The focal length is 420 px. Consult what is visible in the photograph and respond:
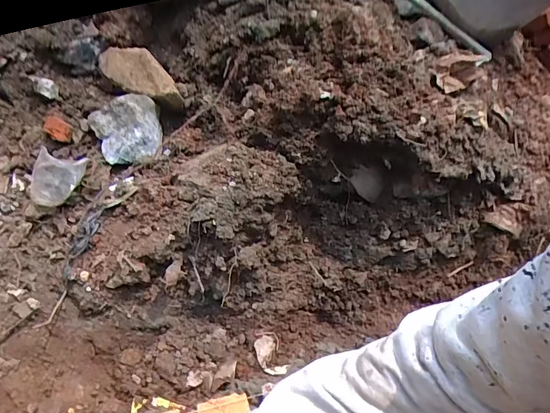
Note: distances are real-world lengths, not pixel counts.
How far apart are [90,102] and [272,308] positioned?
20.69 inches

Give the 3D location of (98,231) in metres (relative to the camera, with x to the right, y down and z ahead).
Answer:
(-0.297, 0.041, 0.709)

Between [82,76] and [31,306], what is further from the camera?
[82,76]

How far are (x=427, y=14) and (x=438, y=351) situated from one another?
807 mm

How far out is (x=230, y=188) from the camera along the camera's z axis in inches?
25.03

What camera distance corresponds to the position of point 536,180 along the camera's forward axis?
0.874m

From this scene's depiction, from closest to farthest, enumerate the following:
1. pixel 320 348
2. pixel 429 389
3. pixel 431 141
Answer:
1. pixel 429 389
2. pixel 431 141
3. pixel 320 348

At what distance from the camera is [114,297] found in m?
0.692

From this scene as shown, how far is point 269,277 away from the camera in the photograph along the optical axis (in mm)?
723

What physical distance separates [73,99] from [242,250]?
0.469 meters

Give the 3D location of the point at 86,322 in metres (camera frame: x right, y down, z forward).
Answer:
(-0.315, 0.193, 0.704)

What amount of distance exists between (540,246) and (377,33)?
576mm

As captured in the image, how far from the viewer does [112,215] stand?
70.8cm

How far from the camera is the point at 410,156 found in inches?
26.23

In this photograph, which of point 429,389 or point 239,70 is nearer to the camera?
point 429,389

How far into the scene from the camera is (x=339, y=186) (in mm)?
722

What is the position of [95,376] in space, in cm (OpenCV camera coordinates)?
(-29.5, 27.9, 69.3)

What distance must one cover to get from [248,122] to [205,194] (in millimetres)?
164

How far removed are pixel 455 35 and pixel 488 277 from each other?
20.53 inches

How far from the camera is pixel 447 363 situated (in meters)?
0.291

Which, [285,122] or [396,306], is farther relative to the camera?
[396,306]

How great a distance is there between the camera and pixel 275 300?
0.742 m

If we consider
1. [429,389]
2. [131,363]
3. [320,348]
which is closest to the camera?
[429,389]
